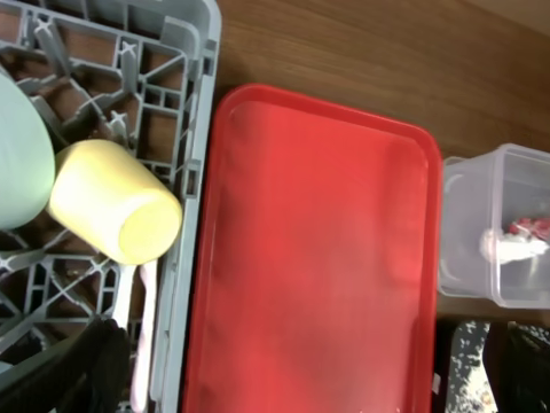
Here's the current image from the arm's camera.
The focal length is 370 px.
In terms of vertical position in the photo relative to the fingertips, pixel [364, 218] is further up.
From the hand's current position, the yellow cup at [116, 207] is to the left.
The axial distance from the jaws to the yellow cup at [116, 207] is 0.139 m.
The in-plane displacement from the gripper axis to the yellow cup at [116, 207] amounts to 0.120 m to the left and 0.030 m down.
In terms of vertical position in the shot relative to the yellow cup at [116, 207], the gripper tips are further down.
